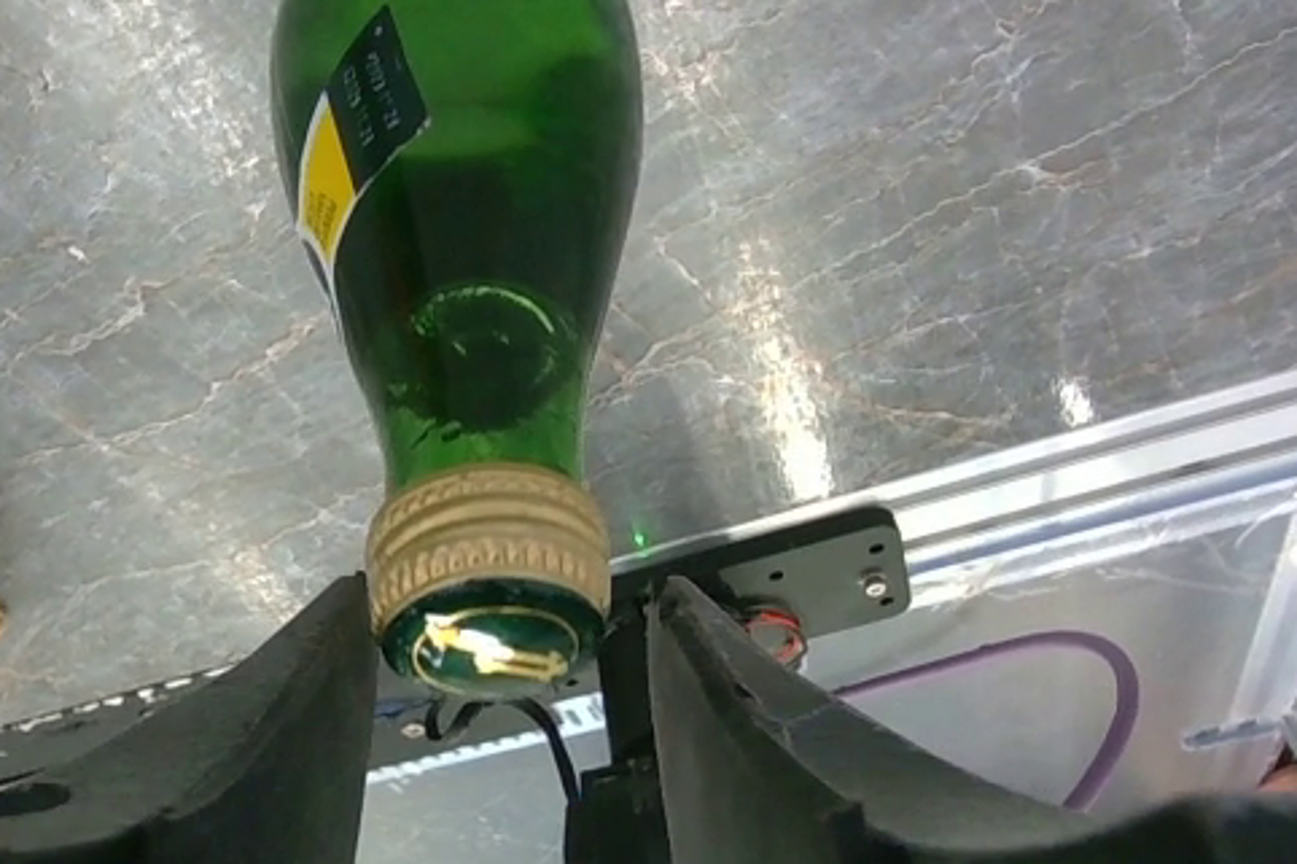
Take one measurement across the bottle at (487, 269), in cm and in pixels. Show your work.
True size ≈ 4.3 cm
Edge pixels: (318, 269), (614, 269)
Apparent size = 614 − 318 = 296 px
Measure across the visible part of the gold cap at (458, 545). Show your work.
True size ≈ 2.7 cm
Edge pixels: (368, 554), (604, 532)
Apparent size = √((604 − 368)² + (554 − 532)²) = 237 px
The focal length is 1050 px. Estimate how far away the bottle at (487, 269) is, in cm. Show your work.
Depth = focal length × true size / apparent size = 1050 × 4.3 / 296 = 15.3 cm
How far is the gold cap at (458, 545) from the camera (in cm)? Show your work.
Depth = focal length × true size / apparent size = 1050 × 2.7 / 237 = 12.0 cm
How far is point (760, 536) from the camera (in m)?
0.416
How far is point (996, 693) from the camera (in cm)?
52.5
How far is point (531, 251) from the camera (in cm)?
14.0
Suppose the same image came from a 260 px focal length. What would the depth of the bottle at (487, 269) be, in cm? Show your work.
Depth = focal length × true size / apparent size = 260 × 4.3 / 296 = 3.8 cm
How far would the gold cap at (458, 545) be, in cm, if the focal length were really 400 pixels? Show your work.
Depth = focal length × true size / apparent size = 400 × 2.7 / 237 = 4.6 cm
